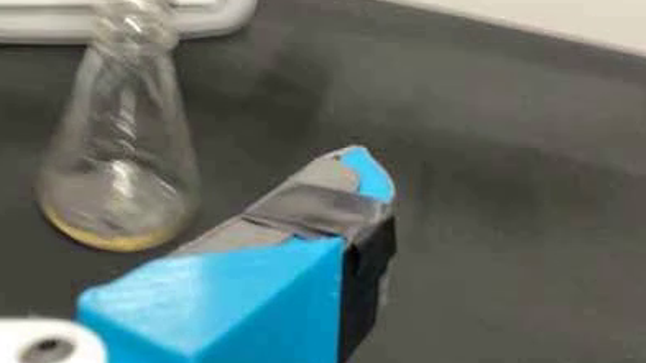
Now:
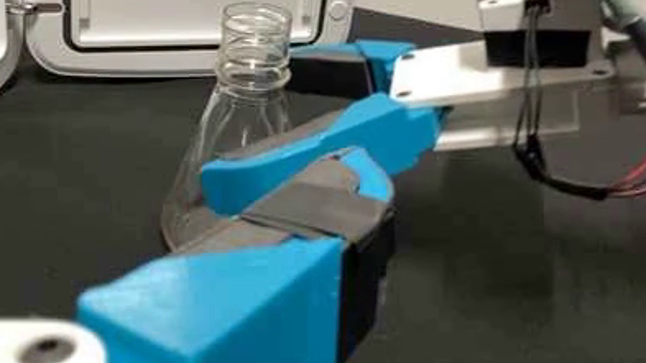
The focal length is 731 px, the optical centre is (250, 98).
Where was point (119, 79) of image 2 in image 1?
[9, 42]
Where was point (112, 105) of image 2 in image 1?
[0, 70]
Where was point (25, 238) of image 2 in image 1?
out of view
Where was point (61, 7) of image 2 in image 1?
out of view
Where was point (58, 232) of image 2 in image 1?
out of view
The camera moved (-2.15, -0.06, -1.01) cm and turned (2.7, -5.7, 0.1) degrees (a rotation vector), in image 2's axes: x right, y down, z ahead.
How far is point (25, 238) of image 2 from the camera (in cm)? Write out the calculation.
Match in image 1: out of view, so can't triangulate
Depth by eye ≈ 39.1 cm
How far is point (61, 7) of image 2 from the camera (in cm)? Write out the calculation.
Match in image 1: out of view, so can't triangulate
Depth by eye ≈ 55.2 cm
